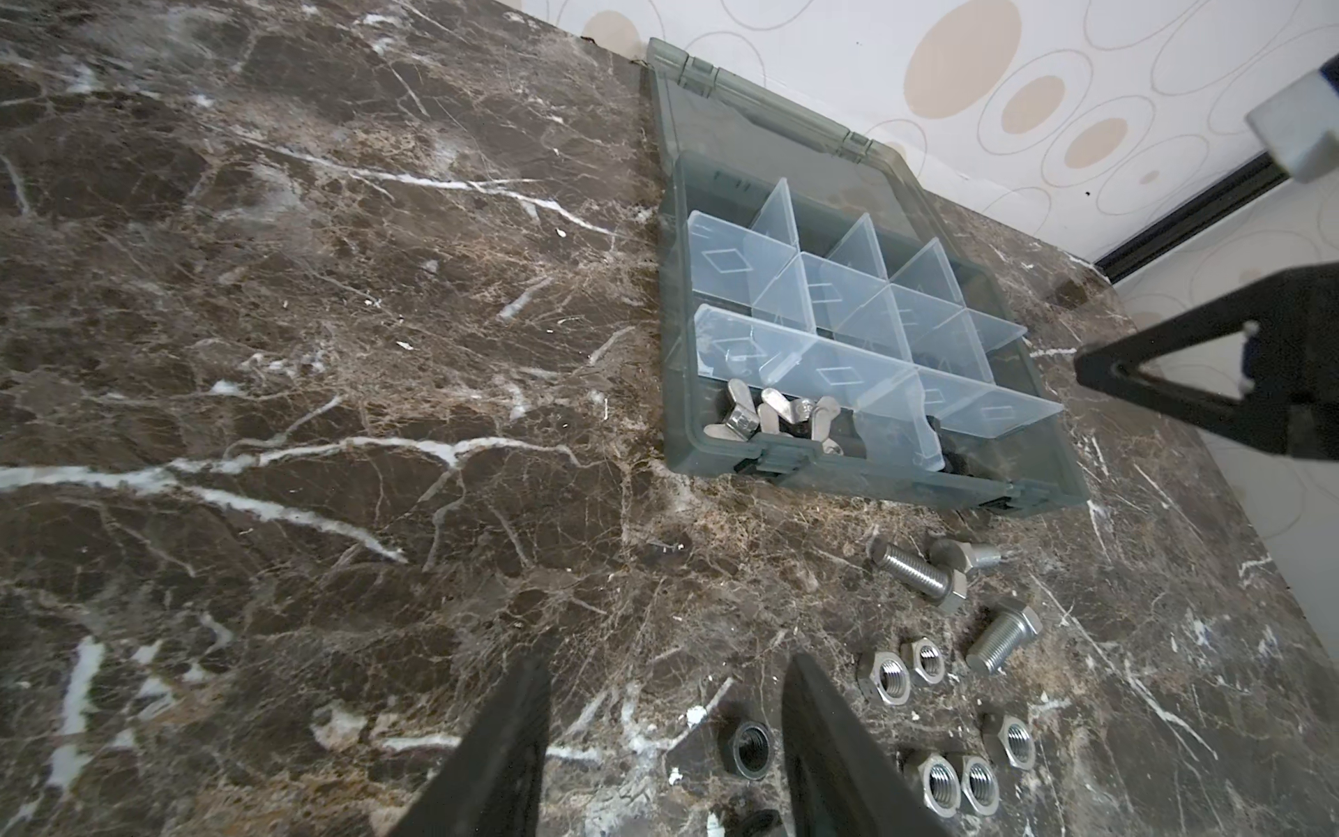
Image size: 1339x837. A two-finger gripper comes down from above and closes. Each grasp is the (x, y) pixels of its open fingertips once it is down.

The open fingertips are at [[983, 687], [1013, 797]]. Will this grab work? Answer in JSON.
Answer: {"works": true}

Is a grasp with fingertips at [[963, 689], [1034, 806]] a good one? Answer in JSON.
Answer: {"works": true}

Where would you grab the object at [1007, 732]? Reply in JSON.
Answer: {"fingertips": [[990, 692], [1012, 792]]}

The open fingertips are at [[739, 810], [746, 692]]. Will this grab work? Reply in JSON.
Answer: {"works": true}

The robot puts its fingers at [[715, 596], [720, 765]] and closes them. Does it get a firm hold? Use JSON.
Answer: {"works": false, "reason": "finger_hits_object"}

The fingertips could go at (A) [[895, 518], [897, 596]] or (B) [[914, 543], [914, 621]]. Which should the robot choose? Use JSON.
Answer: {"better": "B", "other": "blocked"}

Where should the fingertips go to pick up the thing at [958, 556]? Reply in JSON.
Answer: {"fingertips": [[904, 536], [944, 638]]}

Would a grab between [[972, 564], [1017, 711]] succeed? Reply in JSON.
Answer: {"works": true}

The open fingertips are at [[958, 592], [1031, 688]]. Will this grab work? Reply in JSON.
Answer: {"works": true}

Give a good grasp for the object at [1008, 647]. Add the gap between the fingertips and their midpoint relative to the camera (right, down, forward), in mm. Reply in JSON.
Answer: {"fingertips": [[969, 611], [1013, 672]], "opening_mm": 39, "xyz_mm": [200, 129, 287]}

